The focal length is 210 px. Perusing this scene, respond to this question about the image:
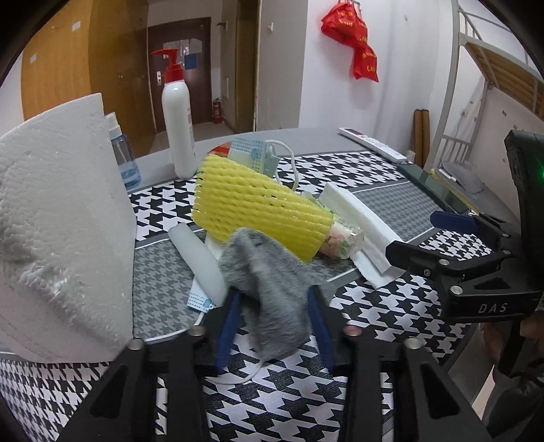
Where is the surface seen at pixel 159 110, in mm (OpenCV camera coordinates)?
(-1921, -2126, 2679)

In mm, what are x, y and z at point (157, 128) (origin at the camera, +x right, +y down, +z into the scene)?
(-2015, -1878, 2870)

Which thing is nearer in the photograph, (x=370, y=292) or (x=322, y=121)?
(x=370, y=292)

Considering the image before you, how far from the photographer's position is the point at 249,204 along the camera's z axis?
0.15m

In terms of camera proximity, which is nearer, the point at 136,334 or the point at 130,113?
the point at 136,334

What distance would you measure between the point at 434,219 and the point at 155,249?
0.30 m

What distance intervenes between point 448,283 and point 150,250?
0.25 m

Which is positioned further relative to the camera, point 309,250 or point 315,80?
point 315,80

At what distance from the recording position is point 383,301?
157 mm

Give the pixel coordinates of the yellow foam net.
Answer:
(258,211)

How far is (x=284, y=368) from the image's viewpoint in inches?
4.77

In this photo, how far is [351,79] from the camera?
1088mm

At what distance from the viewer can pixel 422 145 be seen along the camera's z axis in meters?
1.69

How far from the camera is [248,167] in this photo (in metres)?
0.16

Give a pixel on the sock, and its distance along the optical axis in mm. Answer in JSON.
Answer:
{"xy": [272, 292], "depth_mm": 113}

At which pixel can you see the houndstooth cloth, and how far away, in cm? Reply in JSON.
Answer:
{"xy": [306, 401], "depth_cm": 10.4}

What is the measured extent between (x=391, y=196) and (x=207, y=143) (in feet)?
1.18

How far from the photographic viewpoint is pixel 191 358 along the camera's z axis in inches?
2.38

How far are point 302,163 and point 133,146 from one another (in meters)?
2.01

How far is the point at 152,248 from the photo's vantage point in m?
0.19
